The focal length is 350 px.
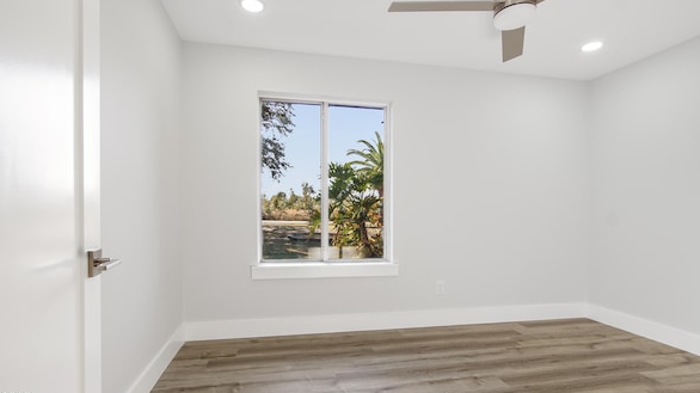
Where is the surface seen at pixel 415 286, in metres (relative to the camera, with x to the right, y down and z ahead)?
(0.62, 0.86, 3.31)

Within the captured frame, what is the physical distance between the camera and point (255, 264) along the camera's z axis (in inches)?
118

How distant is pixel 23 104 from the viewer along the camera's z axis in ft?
2.12

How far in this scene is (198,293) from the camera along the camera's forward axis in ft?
9.45

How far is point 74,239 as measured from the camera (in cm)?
82

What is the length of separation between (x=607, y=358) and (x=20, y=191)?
11.5ft

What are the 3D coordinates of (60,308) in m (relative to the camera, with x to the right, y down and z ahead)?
(-0.65, 0.25, 0.75)

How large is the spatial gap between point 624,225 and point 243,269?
11.9 feet

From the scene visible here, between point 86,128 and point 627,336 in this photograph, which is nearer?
point 86,128

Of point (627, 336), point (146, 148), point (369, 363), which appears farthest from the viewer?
point (627, 336)

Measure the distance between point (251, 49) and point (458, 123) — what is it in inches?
81.0

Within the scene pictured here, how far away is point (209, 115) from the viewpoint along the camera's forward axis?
9.62 feet

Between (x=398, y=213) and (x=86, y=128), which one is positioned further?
(x=398, y=213)

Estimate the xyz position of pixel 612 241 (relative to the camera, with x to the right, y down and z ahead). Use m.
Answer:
(2.61, 0.46, 3.52)

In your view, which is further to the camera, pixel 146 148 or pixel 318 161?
pixel 318 161

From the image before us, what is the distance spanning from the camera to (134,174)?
1.88 m

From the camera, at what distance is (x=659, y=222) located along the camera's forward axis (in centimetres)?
311

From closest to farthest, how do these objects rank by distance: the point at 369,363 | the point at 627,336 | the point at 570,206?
the point at 369,363 < the point at 627,336 < the point at 570,206

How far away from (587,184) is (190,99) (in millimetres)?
4029

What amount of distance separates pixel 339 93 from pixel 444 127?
3.55ft

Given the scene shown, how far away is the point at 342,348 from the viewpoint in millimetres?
2757

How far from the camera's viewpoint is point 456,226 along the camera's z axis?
344cm

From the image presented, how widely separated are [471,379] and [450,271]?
1.22 metres
